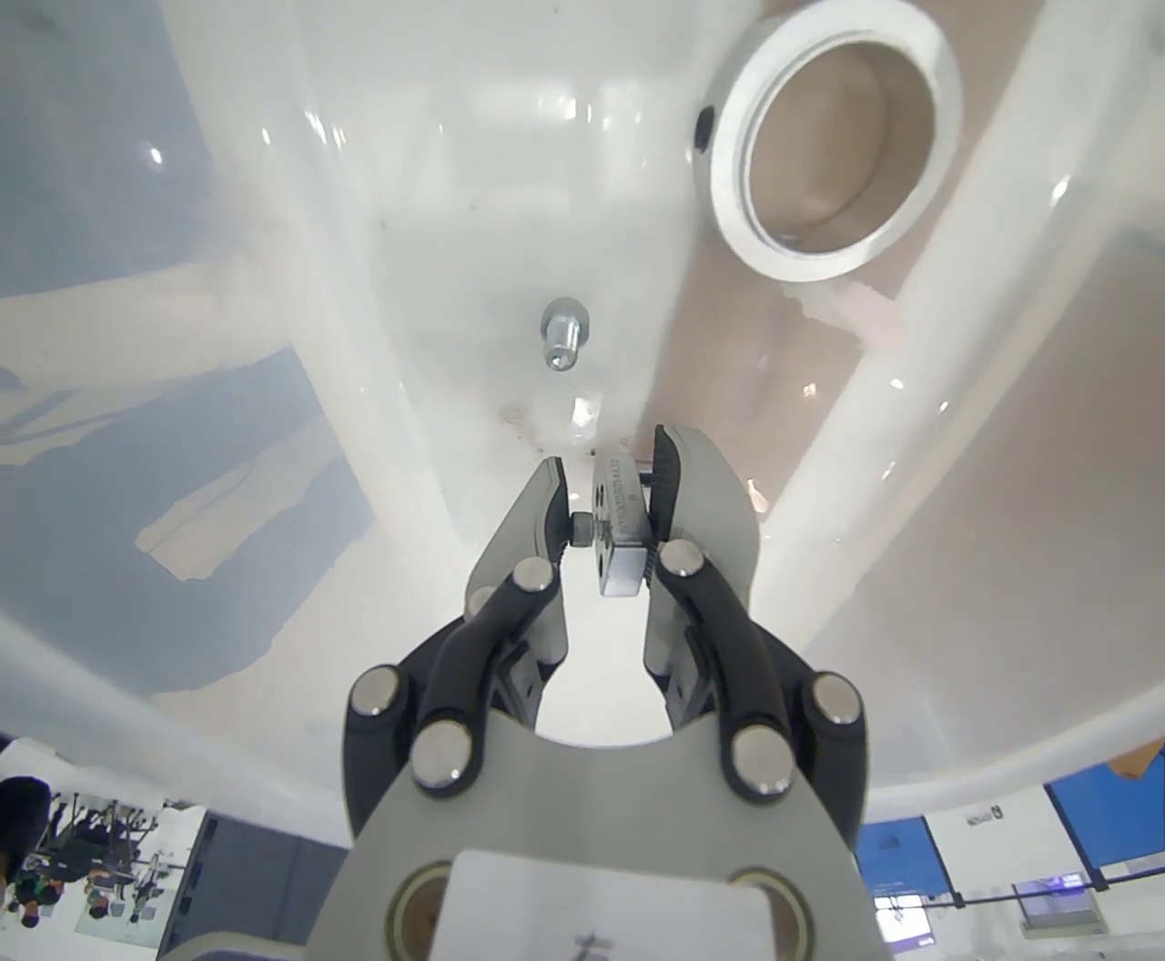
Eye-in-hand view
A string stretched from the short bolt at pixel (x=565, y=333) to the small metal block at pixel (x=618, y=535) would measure 0.054 m.
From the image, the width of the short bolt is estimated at 0.013 m.
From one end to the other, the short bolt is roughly 0.019 m.
